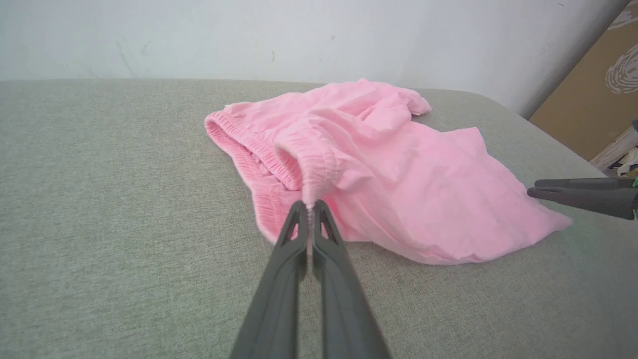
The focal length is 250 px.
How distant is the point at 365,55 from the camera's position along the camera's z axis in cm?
59.5

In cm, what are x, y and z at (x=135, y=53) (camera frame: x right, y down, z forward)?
(-32.5, -21.4, 42.9)

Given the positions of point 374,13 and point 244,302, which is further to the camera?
point 374,13

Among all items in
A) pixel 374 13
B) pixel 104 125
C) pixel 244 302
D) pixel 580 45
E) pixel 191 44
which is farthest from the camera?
pixel 580 45

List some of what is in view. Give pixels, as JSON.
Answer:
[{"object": "gathered waistband", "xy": [311, 164]}]

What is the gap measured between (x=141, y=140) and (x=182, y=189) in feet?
0.246

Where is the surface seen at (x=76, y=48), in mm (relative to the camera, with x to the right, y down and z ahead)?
(-403, -210, 392)

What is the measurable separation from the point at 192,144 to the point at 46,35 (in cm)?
39.9

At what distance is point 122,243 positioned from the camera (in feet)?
0.495

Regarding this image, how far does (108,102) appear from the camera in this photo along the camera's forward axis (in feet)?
0.837

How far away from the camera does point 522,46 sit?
0.735 metres

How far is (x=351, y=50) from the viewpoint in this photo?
22.52 inches

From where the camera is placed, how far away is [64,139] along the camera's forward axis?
20.5 cm

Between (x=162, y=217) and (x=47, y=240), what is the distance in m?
0.067

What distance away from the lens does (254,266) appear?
0.522 ft

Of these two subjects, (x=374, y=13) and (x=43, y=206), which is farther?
(x=374, y=13)

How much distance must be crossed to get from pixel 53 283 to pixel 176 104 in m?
0.197

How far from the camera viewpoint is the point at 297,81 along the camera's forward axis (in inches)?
22.74
